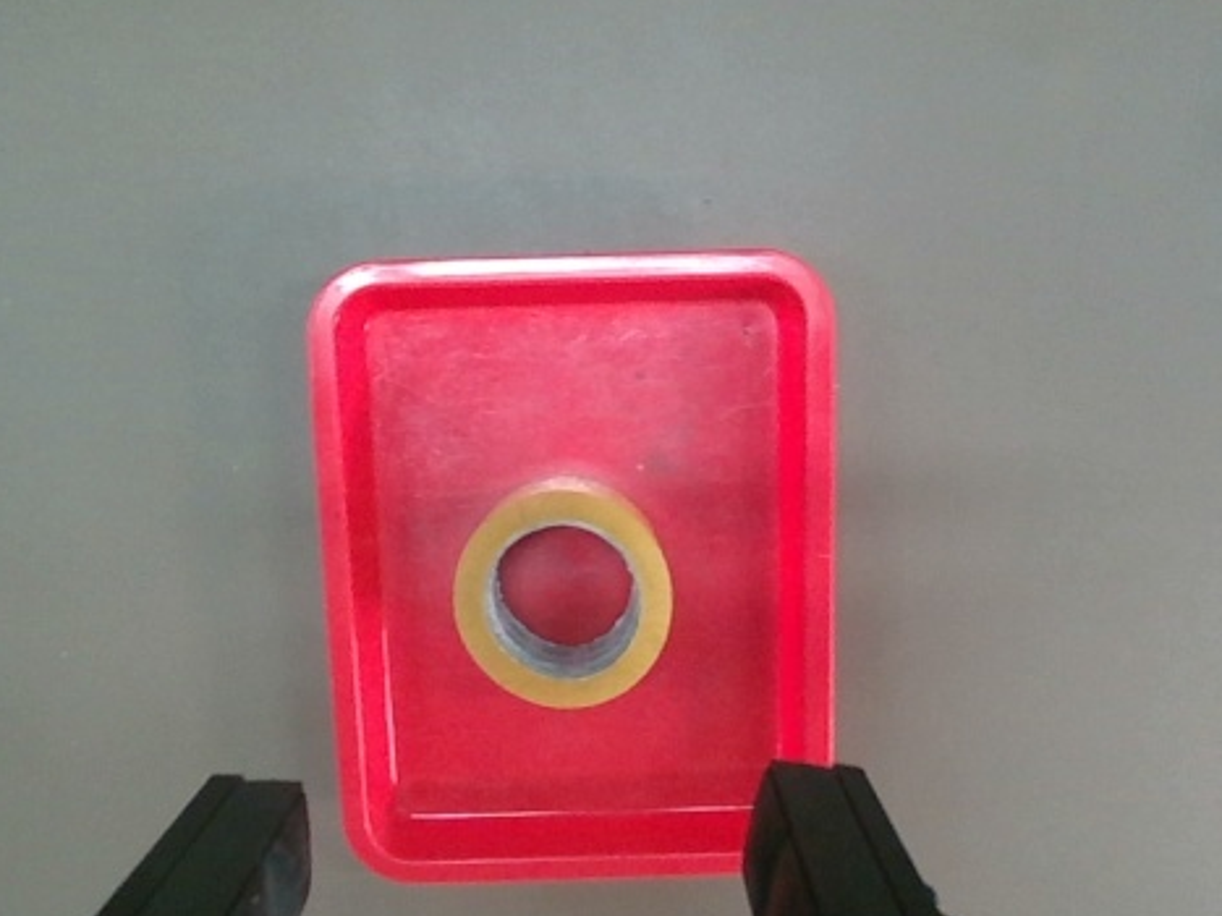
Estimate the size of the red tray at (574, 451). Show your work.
True span: about 33.4 cm
Edge pixels: (569, 256), (587, 876)
Span in pixels = sqrt((587 - 569)^2 + (876 - 256)^2) = 620 px
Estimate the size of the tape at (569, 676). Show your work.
True span: about 11.5 cm
Edge pixels: (513, 496), (613, 698)
Span in pixels = sqrt((613 - 513)^2 + (698 - 496)^2) = 225 px
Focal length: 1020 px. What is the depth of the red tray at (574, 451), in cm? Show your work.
Distance from the camera = focal length * true span / span in pixels = 1020 * 33.4 / 620 = 54.9 cm
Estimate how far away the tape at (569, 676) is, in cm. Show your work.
Distance from the camera = focal length * true span / span in pixels = 1020 * 11.5 / 225 = 52.1 cm
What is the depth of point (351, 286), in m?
0.508
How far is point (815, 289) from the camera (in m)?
0.512
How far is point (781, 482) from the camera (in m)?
0.546
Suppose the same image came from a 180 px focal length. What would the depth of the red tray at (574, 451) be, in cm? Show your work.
Distance from the camera = focal length * true span / span in pixels = 180 * 33.4 / 620 = 9.7 cm
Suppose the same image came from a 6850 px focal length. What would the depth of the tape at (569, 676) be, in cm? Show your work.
Distance from the camera = focal length * true span / span in pixels = 6850 * 11.5 / 225 = 350.1 cm
